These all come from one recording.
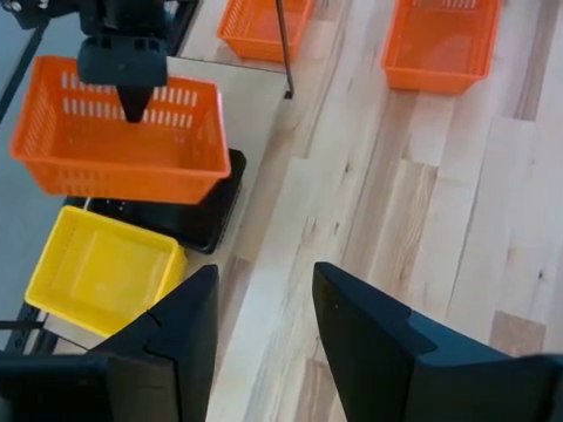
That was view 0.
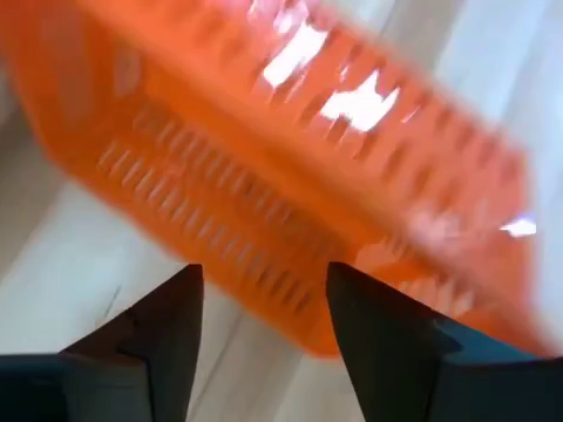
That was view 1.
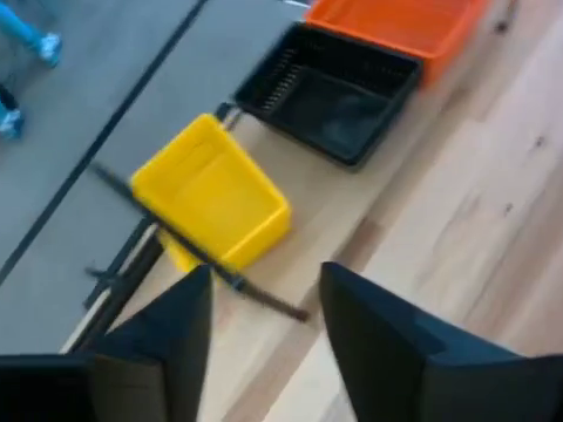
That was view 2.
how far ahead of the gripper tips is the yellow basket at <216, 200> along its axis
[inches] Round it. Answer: 13in
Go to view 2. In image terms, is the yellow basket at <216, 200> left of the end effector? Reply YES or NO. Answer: YES
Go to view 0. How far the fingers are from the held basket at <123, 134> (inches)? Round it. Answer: 12in
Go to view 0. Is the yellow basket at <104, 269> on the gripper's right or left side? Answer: Left
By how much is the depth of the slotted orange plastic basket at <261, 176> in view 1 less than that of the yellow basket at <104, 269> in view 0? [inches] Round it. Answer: 11in
